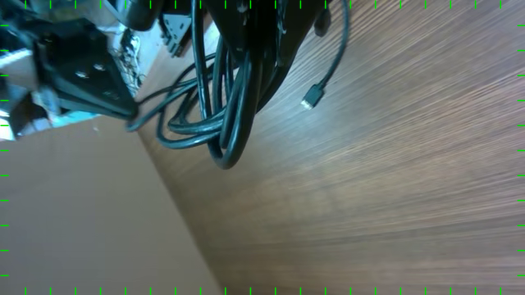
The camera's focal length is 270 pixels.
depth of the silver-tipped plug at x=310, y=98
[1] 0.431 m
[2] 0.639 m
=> 1
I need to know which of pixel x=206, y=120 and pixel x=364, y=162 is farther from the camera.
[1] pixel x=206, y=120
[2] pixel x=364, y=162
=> 2
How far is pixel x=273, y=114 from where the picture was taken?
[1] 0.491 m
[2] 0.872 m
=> 1
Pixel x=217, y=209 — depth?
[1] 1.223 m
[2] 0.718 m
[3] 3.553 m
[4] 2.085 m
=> 2
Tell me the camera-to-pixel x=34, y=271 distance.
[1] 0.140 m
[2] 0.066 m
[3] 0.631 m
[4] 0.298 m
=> 3
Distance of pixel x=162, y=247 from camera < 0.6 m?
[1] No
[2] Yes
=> 1
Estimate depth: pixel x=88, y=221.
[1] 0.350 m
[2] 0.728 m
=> 2
